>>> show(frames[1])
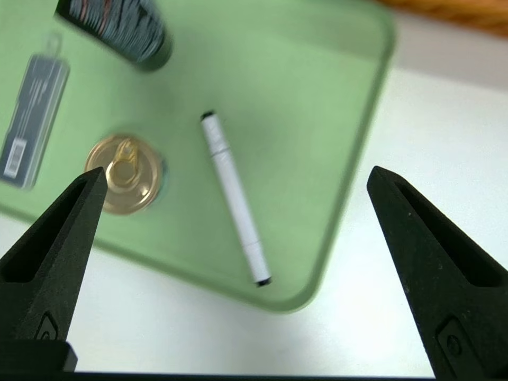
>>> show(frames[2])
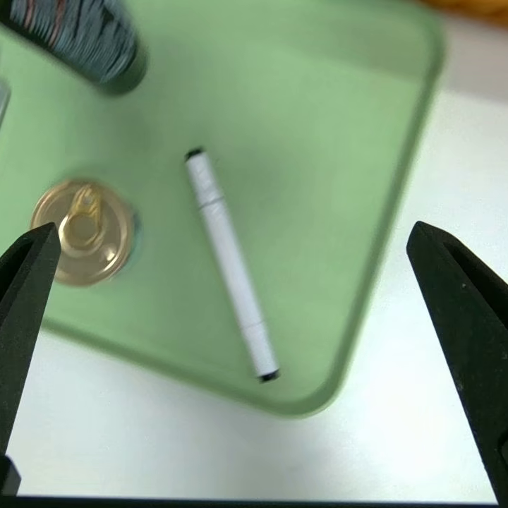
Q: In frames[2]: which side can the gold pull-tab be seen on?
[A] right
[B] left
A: B
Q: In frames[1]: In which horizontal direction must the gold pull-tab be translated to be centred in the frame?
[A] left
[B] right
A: B
